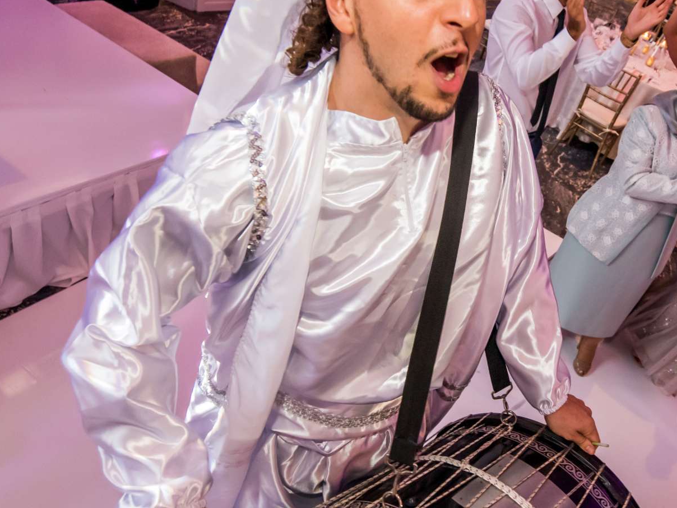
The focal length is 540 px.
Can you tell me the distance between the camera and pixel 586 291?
7.47 ft

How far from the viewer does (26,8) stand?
369cm

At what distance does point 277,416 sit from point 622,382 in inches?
79.1

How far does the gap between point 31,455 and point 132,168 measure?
1.14 meters

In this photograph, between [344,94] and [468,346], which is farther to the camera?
[468,346]

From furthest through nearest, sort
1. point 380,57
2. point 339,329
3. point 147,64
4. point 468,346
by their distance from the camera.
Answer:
point 147,64
point 468,346
point 339,329
point 380,57

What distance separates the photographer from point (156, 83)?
3.22 metres

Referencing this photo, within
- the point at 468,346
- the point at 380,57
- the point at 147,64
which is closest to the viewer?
the point at 380,57

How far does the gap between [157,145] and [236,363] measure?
1807 mm

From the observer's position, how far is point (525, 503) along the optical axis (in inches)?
41.4

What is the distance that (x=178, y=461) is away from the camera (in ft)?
3.21

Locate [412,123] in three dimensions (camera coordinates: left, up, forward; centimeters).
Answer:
(-15, 26, 106)

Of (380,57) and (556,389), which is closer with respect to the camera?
(380,57)

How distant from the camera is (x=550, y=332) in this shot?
52.1 inches

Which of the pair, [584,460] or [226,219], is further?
[584,460]

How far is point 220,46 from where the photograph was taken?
125 centimetres

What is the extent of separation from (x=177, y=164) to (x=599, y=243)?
1.81 meters

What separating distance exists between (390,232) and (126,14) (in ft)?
11.8

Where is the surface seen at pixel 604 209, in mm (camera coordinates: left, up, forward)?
(-1141, 186, 2122)

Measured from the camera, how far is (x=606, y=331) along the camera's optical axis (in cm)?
234

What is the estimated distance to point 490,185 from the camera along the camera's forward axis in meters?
1.14

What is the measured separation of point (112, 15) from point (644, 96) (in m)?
4.16

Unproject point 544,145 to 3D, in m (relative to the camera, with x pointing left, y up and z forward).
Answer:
(-1.99, 1.05, 4.87)
